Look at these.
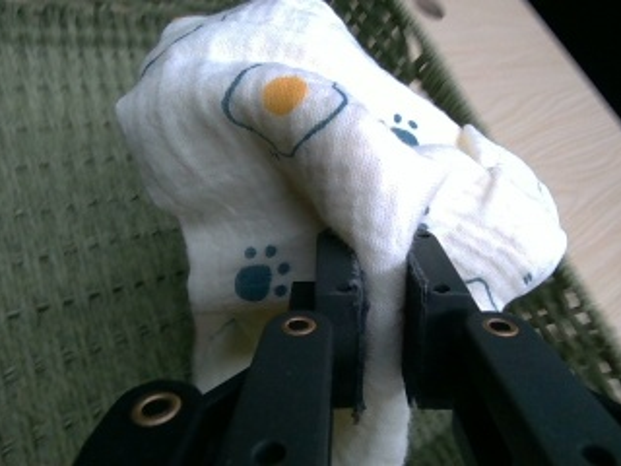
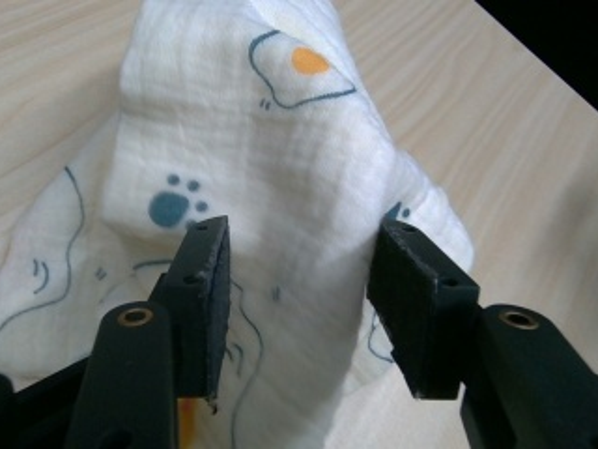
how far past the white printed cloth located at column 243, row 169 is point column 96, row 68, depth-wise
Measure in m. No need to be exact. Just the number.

0.06

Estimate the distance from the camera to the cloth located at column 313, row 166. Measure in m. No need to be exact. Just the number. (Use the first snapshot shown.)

0.09

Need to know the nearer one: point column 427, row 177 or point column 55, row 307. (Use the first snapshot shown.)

point column 427, row 177

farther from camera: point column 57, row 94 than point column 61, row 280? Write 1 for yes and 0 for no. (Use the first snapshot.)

1

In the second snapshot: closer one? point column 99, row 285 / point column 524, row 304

point column 99, row 285

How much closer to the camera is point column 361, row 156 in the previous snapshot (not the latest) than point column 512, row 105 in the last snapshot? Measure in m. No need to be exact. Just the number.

0.19

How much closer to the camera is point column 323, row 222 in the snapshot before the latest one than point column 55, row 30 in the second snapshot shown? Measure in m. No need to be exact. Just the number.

0.07

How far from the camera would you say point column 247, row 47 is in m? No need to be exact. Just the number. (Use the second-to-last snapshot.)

0.10

